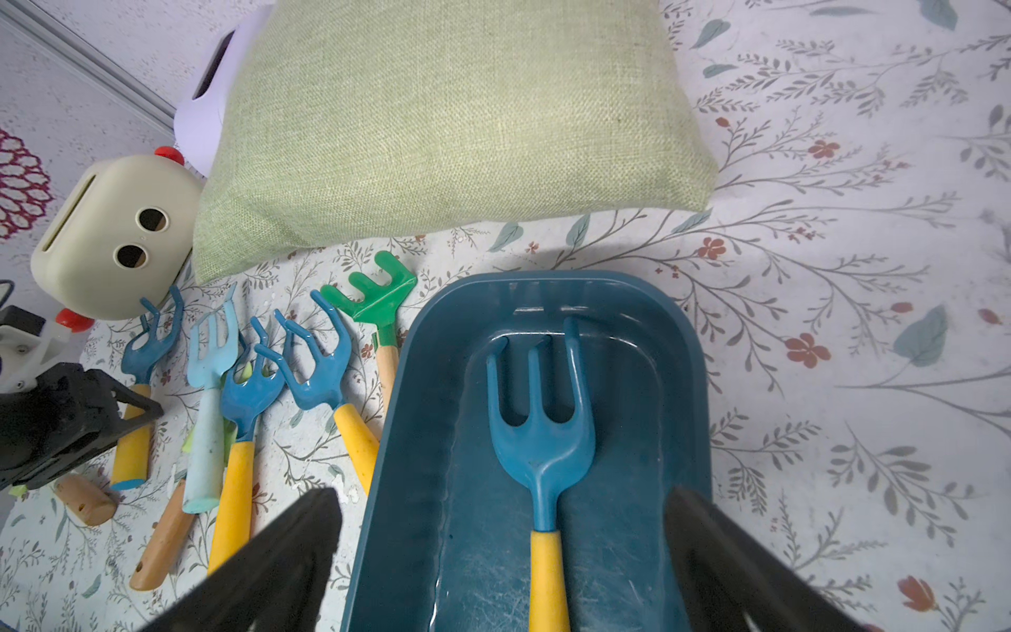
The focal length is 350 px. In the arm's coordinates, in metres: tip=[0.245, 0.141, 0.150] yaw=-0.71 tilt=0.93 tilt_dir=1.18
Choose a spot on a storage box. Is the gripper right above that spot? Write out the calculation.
Storage box: at (415, 384)
Spot straight below the gripper: (593, 490)
Offset right in the picture ≈ -0.095 m
Offset up in the picture ≈ 0.055 m
Picture right, in the arm's axes = (cos(yaw), sin(yaw)) = (cos(-0.71), sin(-0.71)) = (0.758, -0.652)
Picture up, in the arm's axes = (-sin(yaw), cos(yaw)) = (0.652, 0.758)
Move = offset right * picture right + offset up * picture up = -0.095 * (0.758, -0.652) + 0.055 * (0.652, 0.758) = (-0.036, 0.104) m
Target = tip + move = (0.245, 0.141) + (-0.036, 0.104) = (0.209, 0.245) m
Length of the move = sqrt((-0.036)^2 + 0.104^2) = 0.110 m
Lined up (within 0.02 m)? 0.110 >= 0.02, so no
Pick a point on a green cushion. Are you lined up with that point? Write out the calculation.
Green cushion: at (437, 108)
Spot straight below the gripper: (593, 490)
Offset right in the picture ≈ -0.051 m
Offset up in the picture ≈ 0.192 m
Picture right, in the arm's axes = (cos(yaw), sin(yaw)) = (cos(-0.71), sin(-0.71)) = (0.758, -0.652)
Picture up, in the arm's axes = (-sin(yaw), cos(yaw)) = (0.652, 0.758)
Move = offset right * picture right + offset up * picture up = -0.051 * (0.758, -0.652) + 0.192 * (0.652, 0.758) = (0.087, 0.179) m
Target = tip + move = (0.245, 0.141) + (0.087, 0.179) = (0.332, 0.320) m
Length of the move = sqrt(0.087^2 + 0.179^2) = 0.199 m
Lined up (within 0.02 m)? 0.199 >= 0.02, so no
